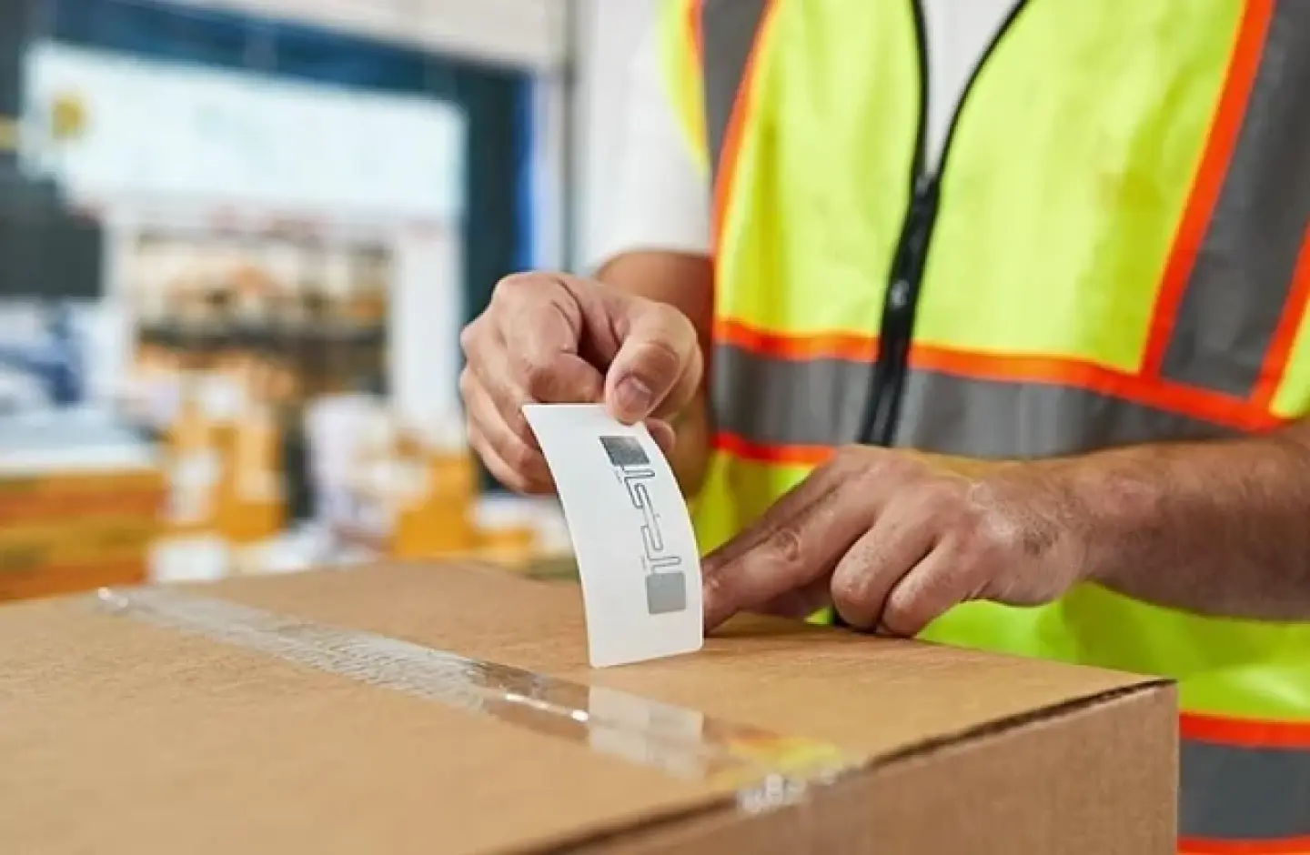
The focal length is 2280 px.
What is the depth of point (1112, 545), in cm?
100.8
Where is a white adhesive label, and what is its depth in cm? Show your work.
Location: (622, 533)
Edges: (578, 405), (664, 654)
Apparent size = √((664 - 578)² + (654 - 405)²) = 263 px
True size ≈ 10.8 cm
Depth = focal length × true size / apparent size = 2280 × 10.8 / 263 = 93.6 cm
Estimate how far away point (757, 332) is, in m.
1.278
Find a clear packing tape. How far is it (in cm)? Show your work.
Location: (515, 698)
Edges: (101, 593), (856, 766)
Apparent size = √((856 - 101)² + (766 - 593)²) = 775 px
True size ≈ 29.0 cm
Depth = focal length × true size / apparent size = 2280 × 29.0 / 775 = 85.3 cm
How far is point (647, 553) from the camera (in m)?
0.935
